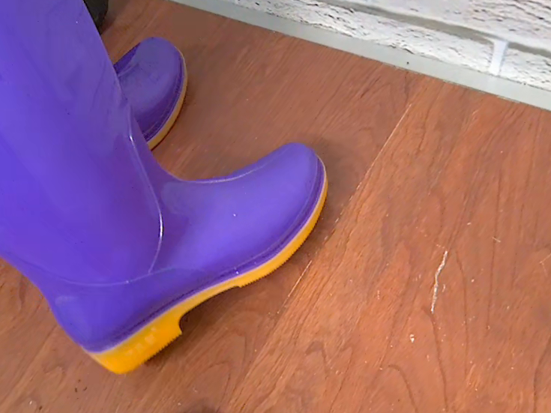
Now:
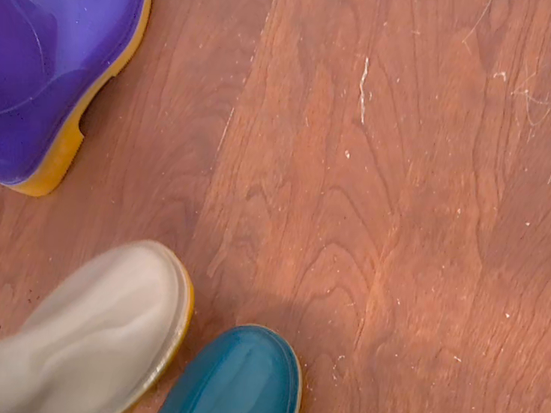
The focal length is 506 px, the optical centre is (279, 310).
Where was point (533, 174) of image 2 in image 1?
out of view
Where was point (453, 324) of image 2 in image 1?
out of view
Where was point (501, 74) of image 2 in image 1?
out of view
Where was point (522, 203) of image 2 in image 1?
out of view
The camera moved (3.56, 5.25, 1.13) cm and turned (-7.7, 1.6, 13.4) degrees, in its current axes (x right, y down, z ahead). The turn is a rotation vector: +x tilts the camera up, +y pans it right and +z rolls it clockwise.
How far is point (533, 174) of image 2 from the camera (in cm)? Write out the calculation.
In image 1: out of view, so can't triangulate
Depth ~ 33.0 cm
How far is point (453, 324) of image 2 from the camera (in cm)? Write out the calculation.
In image 1: out of view, so can't triangulate
Depth ~ 32.3 cm
